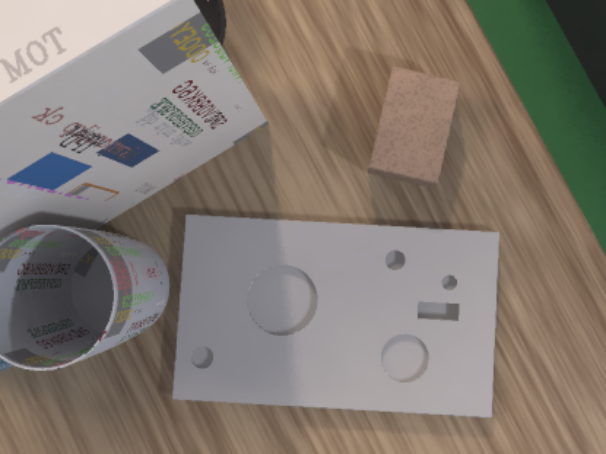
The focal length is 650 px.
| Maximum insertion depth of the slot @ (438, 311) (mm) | 7 |
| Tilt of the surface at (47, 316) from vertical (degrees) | 2 |
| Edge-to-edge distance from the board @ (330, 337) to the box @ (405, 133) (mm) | 26 |
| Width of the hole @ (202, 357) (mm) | 14 |
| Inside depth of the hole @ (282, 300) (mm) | 4 |
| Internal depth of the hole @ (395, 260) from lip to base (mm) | 6 |
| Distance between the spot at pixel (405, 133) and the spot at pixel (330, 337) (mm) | 136 |
